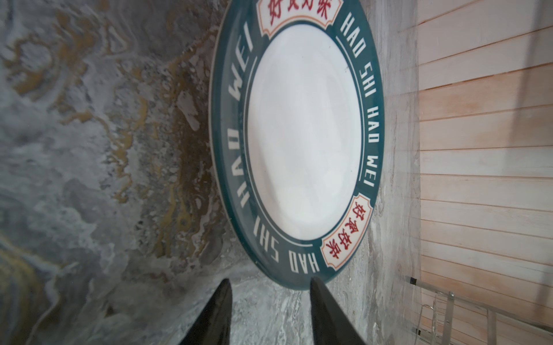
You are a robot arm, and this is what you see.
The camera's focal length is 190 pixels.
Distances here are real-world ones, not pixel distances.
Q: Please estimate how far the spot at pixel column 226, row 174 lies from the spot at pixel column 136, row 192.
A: Straight line: 1.4 inches.
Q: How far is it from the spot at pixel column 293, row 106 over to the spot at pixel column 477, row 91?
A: Estimated: 18.8 inches.
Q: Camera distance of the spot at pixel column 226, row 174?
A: Roughly 3.1 inches.
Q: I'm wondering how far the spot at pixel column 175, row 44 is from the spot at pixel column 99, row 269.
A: About 3.5 inches.
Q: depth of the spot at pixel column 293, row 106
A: The depth is 5.1 inches.
